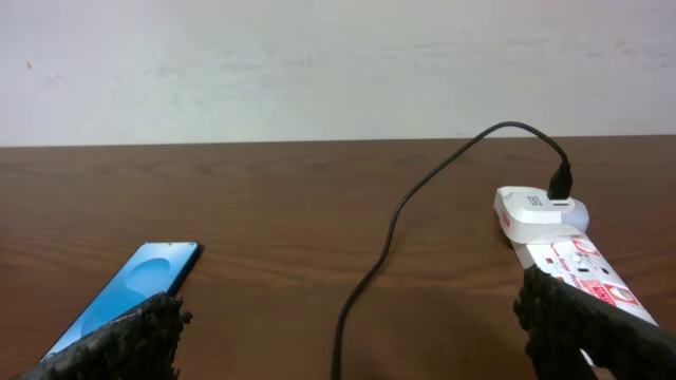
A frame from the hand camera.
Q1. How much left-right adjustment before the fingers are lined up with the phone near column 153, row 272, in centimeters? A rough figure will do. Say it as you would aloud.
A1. Nineteen centimetres left.

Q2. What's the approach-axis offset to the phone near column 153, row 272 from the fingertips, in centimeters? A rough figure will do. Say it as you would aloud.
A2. Twenty-one centimetres.

